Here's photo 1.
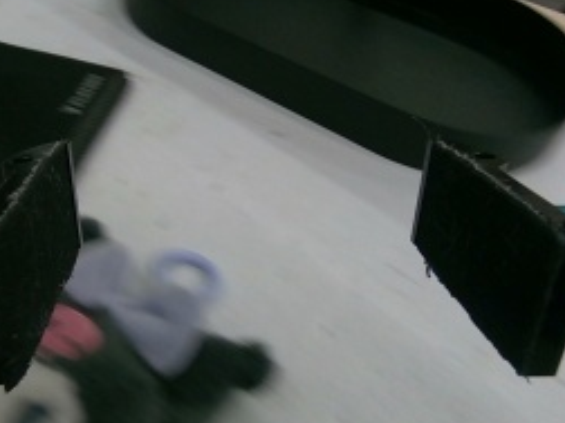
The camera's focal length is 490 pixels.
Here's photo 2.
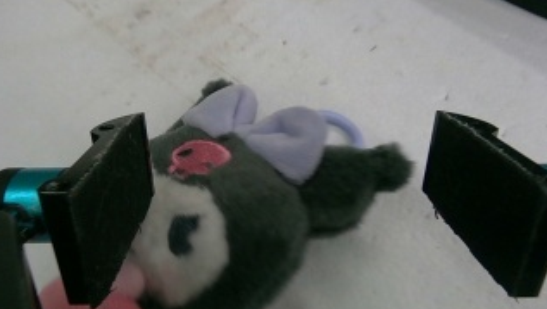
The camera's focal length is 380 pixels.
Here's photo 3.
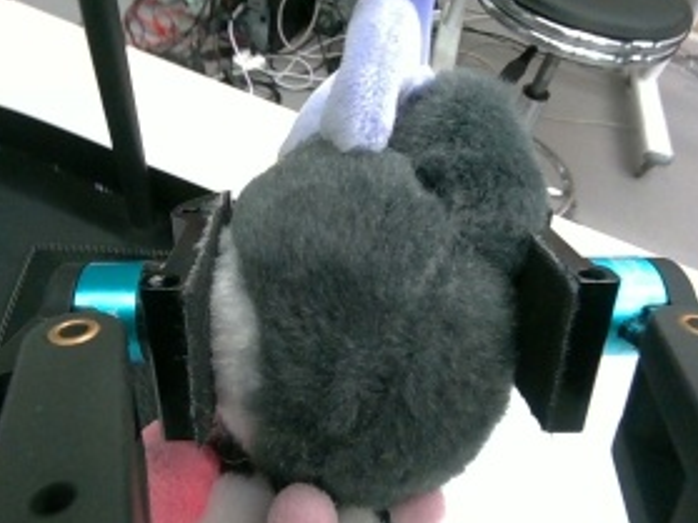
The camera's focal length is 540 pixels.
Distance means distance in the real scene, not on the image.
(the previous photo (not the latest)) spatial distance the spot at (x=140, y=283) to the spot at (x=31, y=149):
10.7 centimetres
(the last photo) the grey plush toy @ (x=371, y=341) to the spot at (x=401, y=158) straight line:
3.2 centimetres
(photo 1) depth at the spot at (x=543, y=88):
31.1 centimetres
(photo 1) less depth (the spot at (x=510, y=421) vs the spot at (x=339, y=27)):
the spot at (x=510, y=421)
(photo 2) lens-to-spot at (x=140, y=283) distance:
10.2 centimetres
